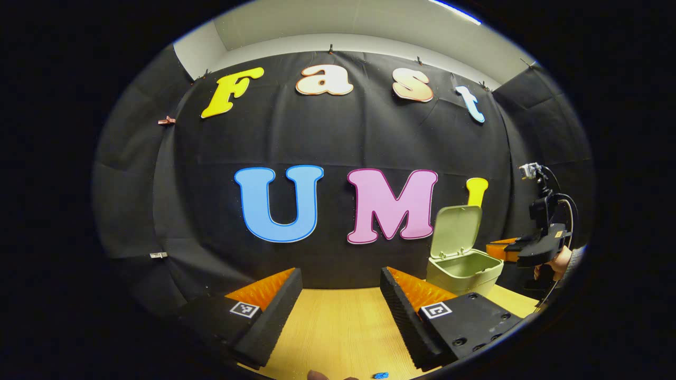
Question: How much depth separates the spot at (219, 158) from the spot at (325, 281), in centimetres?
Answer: 9.0

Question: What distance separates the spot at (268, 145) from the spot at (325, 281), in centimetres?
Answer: 65.7

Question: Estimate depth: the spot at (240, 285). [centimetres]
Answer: 58.6

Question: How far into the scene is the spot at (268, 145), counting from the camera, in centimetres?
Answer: 55.0

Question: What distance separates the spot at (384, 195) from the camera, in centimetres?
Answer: 58.5

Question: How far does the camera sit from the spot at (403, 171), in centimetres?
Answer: 58.0

